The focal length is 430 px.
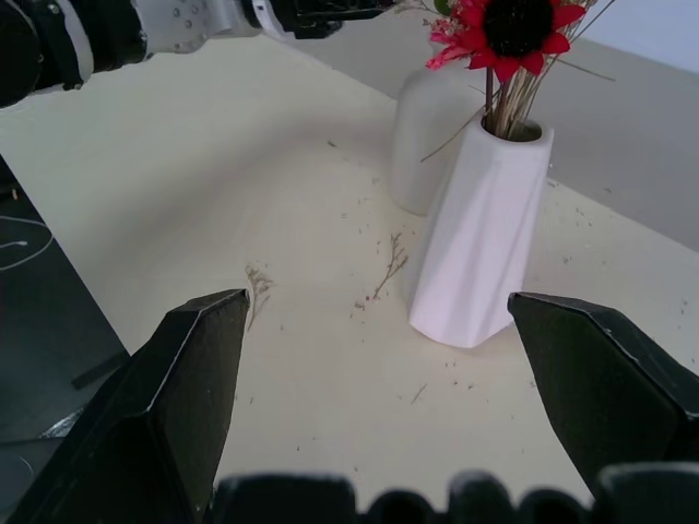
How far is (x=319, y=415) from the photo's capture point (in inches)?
10.15

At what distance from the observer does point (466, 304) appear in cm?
26.7

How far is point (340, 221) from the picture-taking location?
0.380 metres

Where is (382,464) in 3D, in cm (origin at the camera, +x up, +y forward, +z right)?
(-11.3, 23.9, 2.1)

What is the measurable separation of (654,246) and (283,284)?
31.7 centimetres

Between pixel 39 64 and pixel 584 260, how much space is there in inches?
15.67

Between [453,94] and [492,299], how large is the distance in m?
0.150

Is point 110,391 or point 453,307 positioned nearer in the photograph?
point 110,391

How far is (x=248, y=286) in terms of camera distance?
1.073 feet

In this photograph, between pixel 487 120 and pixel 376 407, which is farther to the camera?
pixel 376 407

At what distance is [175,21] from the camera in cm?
28.8

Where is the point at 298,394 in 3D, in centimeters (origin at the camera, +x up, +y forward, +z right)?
(-8.3, 26.7, -2.8)

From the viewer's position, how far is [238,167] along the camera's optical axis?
16.98 inches

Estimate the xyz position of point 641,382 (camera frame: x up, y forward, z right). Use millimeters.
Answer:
(-18, 63, 44)

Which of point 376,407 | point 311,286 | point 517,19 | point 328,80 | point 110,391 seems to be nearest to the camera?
point 110,391

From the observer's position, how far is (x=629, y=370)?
0.065 m

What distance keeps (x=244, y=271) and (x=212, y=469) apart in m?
0.269

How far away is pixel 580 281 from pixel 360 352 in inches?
7.30

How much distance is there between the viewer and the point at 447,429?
254 millimetres

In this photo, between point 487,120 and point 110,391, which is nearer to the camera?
point 110,391

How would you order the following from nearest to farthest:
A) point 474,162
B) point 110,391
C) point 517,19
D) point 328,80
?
point 110,391, point 517,19, point 474,162, point 328,80

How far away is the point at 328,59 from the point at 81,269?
0.433 metres

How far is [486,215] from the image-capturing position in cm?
22.9
